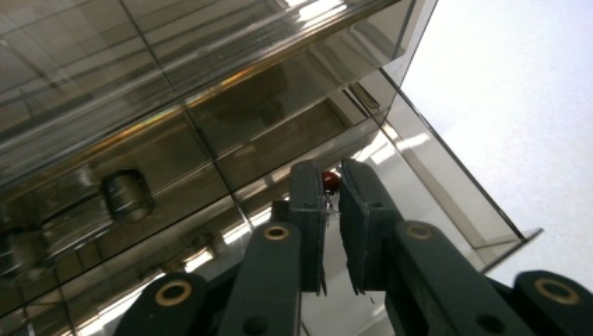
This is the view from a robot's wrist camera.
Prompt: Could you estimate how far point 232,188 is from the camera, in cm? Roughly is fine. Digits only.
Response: 17

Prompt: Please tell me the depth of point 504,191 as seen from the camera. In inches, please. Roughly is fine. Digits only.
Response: 7

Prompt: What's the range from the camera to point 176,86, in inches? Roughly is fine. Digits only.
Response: 3

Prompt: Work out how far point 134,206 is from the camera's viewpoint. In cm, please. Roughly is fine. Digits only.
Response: 7

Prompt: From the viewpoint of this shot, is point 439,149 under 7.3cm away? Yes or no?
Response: No.

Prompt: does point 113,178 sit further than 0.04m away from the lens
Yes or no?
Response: Yes.

